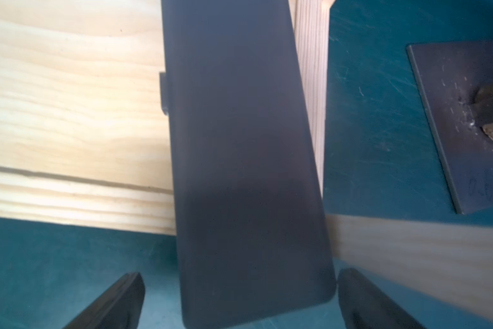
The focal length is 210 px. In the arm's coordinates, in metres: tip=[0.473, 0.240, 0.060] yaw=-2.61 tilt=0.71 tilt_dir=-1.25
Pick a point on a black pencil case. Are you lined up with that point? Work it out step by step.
Black pencil case: pixel (242, 183)
Where the gripper would land if lowered vertically: (238, 288)
Gap right in the picture: about 0.001 m
Gap up in the picture: about 0.043 m
Picture right, in the arm's axes = (cos(yaw), sin(yaw)) = (cos(-2.61), sin(-2.61)) = (-0.862, -0.507)
Picture up, in the arm's axes = (-sin(yaw), cos(yaw)) = (0.507, -0.862)
Move = gap right * picture right + gap up * picture up = 0.001 * (-0.862, -0.507) + 0.043 * (0.507, -0.862) = (0.021, -0.038) m
Goal = tip + move = (0.473, 0.240) + (0.021, -0.038) = (0.494, 0.202) m
Distance to move = sqrt(0.021^2 + (-0.038)^2) = 0.043 m
Lined up (within 0.02 m)? 0.043 >= 0.02, so no
